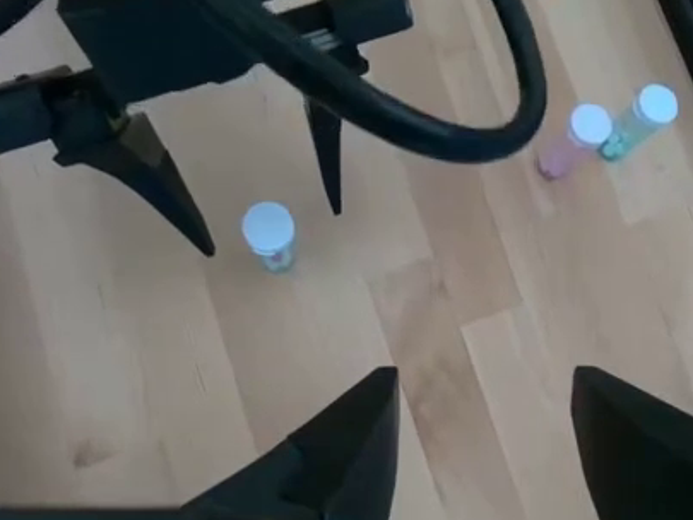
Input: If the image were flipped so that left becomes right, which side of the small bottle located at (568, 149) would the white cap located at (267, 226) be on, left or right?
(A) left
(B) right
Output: (B) right
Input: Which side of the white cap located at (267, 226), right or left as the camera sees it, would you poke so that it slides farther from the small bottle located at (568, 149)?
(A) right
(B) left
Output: (A) right
